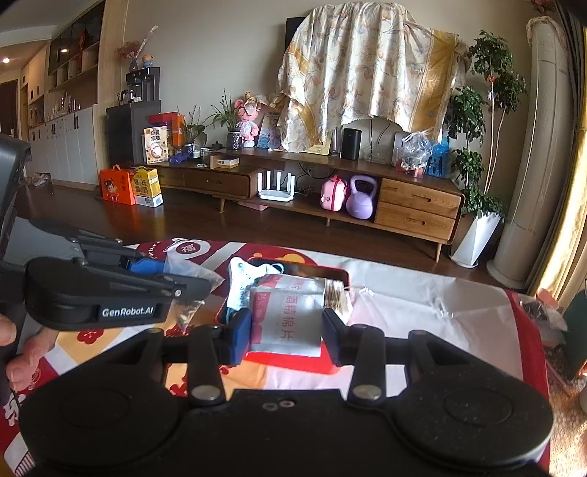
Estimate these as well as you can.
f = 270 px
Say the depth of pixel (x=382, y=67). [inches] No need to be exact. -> Roughly 53 inches
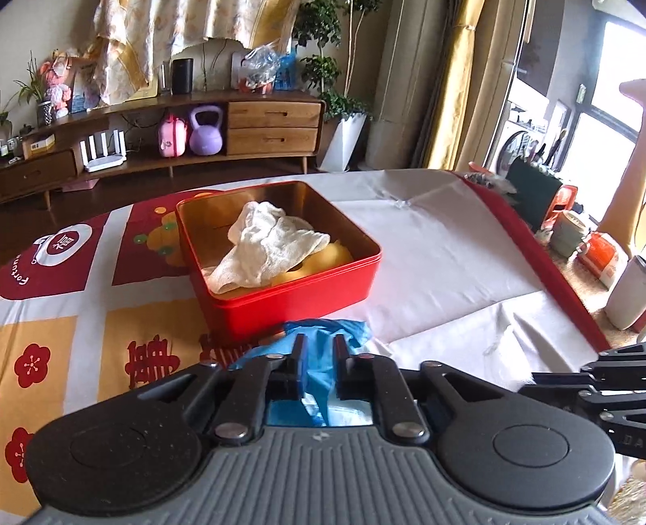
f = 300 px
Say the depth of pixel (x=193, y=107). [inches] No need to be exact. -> Roughly 51 inches
